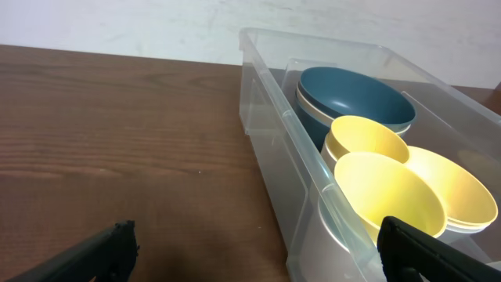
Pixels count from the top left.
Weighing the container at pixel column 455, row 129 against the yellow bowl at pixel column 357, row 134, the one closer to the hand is the yellow bowl.
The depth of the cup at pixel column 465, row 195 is twenty-eight centimetres.
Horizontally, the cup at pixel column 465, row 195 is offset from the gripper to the right.
